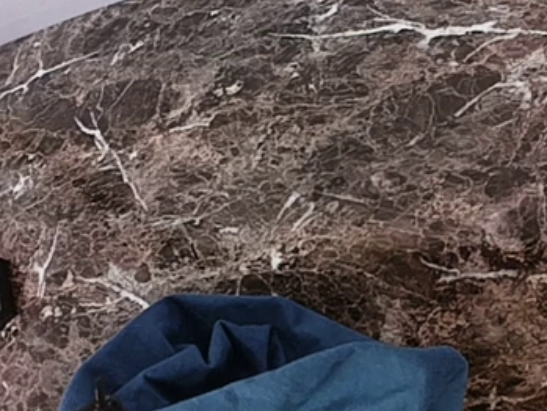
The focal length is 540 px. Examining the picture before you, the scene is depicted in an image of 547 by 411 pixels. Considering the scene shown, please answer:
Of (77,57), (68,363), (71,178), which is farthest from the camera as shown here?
(77,57)

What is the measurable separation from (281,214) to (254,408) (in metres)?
0.195

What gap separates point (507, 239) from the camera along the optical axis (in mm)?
304

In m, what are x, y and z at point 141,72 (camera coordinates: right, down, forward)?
(-0.134, -0.130, 0.517)

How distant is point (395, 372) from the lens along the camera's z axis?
0.192 meters

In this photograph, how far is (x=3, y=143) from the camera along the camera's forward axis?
22.91 inches

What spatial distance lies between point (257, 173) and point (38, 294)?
0.773 feet

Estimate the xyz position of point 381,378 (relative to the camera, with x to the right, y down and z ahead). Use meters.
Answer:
(0.040, 0.066, 0.194)

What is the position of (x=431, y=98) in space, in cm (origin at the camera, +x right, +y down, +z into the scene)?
(11.2, -7.6, 36.5)

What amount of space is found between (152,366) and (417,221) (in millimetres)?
184

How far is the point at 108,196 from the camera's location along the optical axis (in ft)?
1.525

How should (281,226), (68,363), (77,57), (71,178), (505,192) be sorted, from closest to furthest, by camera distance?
1. (505,192)
2. (281,226)
3. (68,363)
4. (71,178)
5. (77,57)

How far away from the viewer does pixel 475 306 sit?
0.976 ft

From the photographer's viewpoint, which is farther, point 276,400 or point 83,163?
point 83,163

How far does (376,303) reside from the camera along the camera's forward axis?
0.326m

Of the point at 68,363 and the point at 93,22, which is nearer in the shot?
the point at 68,363

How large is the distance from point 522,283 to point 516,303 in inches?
0.51

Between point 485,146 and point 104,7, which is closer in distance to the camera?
point 485,146

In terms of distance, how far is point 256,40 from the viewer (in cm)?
46.7

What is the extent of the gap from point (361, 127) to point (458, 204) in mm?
95

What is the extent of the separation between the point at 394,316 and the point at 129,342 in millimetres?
157

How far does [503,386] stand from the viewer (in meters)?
0.272

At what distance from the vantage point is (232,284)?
375 millimetres
